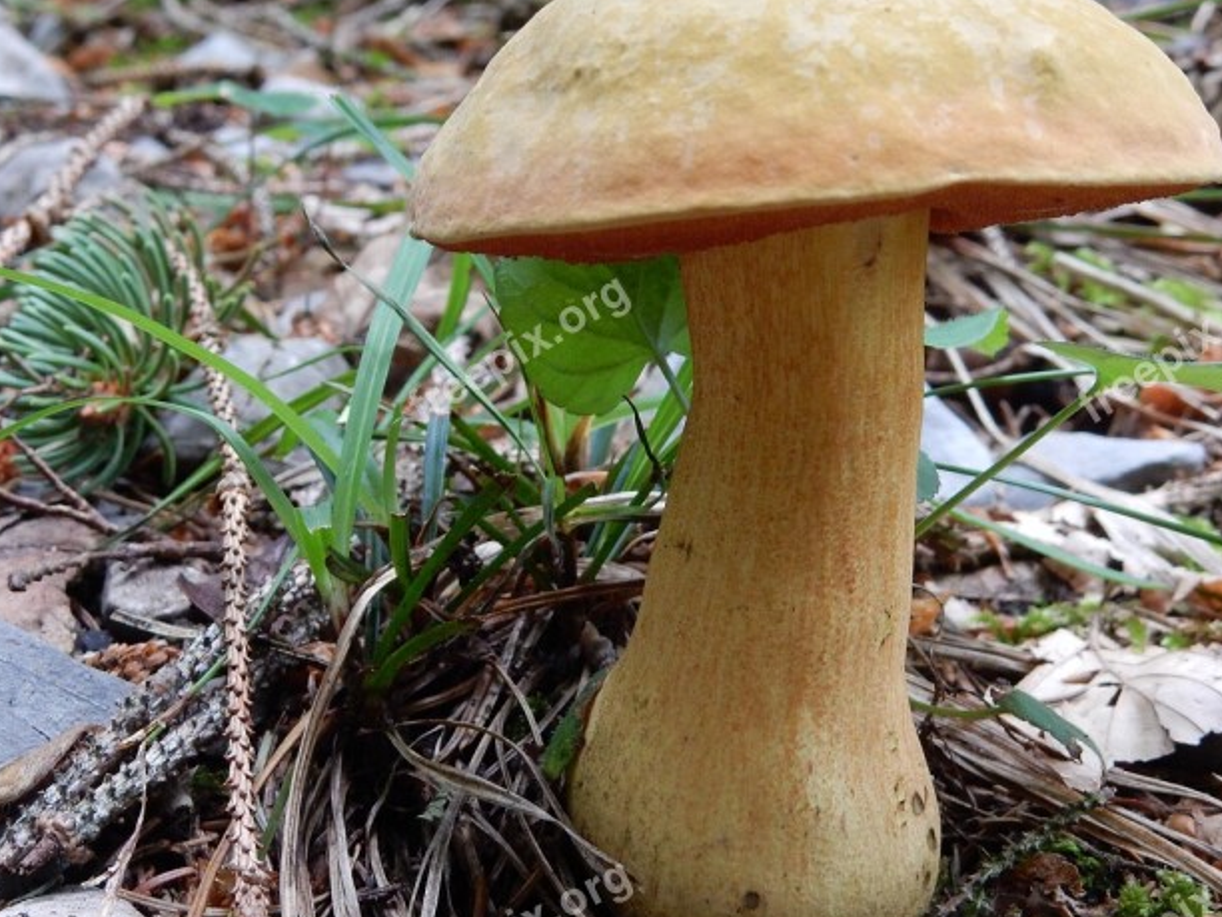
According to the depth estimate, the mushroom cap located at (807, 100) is 180 millimeters from the camera.
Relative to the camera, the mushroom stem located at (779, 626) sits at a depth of 218 millimeters.
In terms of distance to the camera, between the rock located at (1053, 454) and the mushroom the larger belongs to the rock.
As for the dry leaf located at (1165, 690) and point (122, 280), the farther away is point (122, 280).
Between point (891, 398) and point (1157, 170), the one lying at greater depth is point (891, 398).
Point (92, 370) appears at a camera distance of 308 millimeters.
